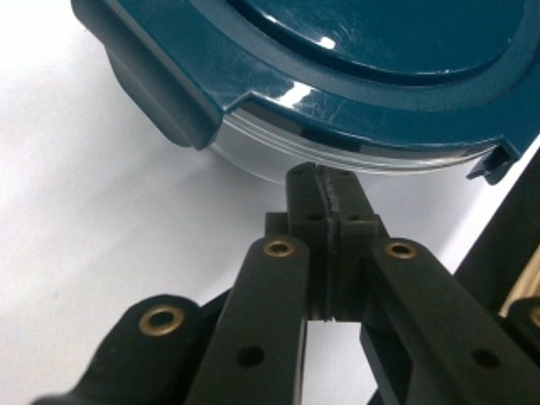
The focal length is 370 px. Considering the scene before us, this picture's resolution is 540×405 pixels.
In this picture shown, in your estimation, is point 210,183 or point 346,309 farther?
point 210,183

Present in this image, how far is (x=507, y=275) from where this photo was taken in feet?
0.754

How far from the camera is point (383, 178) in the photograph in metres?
0.163

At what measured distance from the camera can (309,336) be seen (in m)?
0.131

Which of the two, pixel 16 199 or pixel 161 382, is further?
pixel 16 199

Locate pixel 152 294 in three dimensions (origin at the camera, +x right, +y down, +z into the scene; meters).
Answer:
(-0.039, 0.031, 0.126)

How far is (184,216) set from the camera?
0.137m

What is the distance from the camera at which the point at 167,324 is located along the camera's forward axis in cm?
6.1

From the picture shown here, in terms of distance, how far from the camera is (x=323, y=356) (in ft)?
0.425

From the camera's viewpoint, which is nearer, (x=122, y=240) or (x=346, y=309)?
(x=346, y=309)

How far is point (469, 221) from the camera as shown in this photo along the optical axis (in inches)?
6.49

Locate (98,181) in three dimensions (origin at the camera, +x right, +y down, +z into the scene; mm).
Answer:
(-61, -8, 135)

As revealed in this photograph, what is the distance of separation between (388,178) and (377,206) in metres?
0.016

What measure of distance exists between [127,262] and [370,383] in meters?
0.096

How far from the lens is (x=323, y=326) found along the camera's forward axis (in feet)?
0.437

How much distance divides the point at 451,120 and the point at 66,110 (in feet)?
0.433
